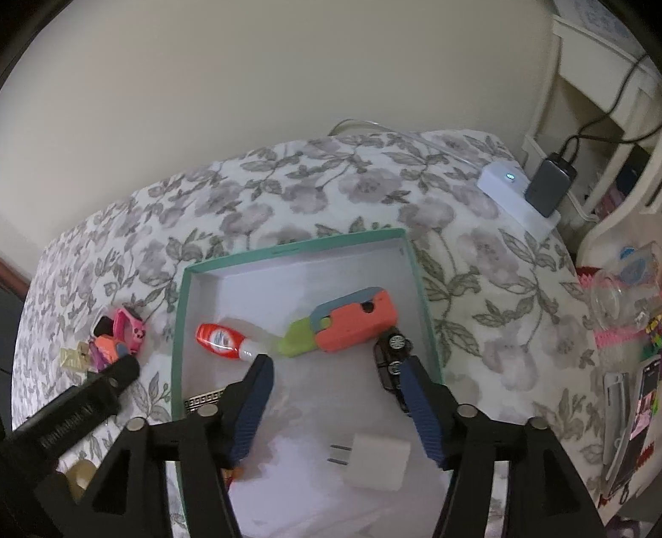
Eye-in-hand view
<question>What's the depth of the point at (511, 220) in this frame (mm)? No need to be exact.</question>
<answer>266 mm.</answer>
<question>How far does the point at (380, 179) sit from the point at (333, 129) (mm)? No need to be exact.</question>
<answer>163 mm.</answer>
<question>From the camera's point of view, is the point at (492, 242) or the point at (198, 164) farther away?</question>
<answer>The point at (198, 164).</answer>
<question>Would you say the point at (333, 129) sits under 220 mm away from the camera? Write 1 for yes and 0 for no.</question>
<answer>0</answer>
